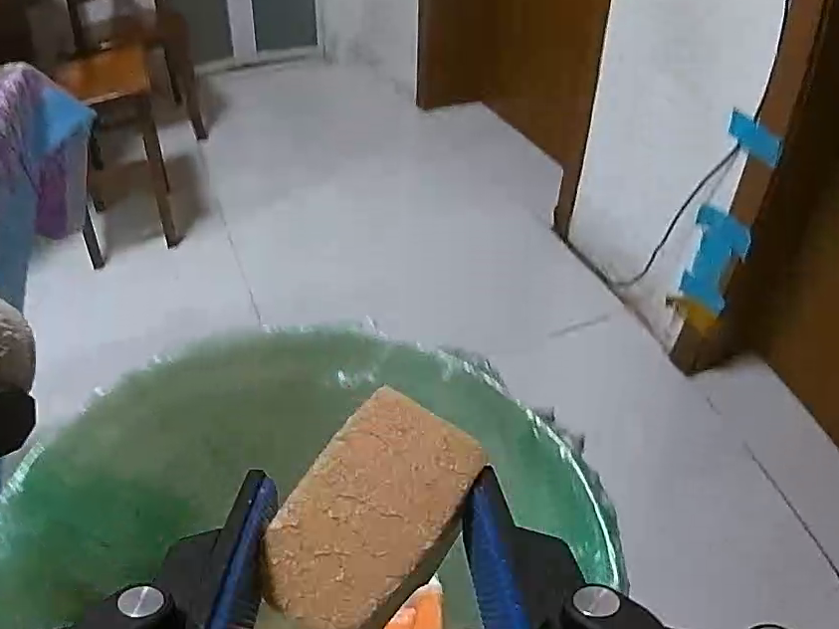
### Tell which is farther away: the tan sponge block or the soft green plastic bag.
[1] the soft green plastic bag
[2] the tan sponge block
1

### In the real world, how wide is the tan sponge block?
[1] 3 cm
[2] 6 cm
1

